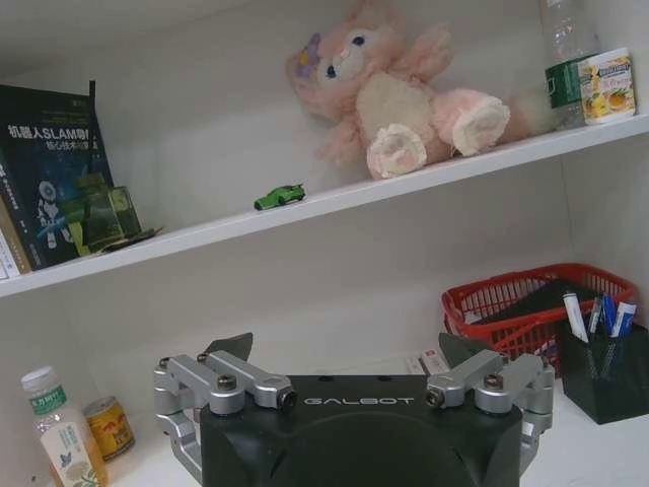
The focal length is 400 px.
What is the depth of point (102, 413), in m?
0.66
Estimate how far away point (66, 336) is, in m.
0.76
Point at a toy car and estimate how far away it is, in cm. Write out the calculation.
Location: (279, 196)
Opposite edges: (254, 204), (305, 189)
Apparent size = √((305 - 254)² + (204 - 189)²) = 53 px
Actual size ≈ 7.6 cm
Depth = focal length · actual size / apparent size = 400 · 7.6 / 53 = 57.4 cm
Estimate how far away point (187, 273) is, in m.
0.74
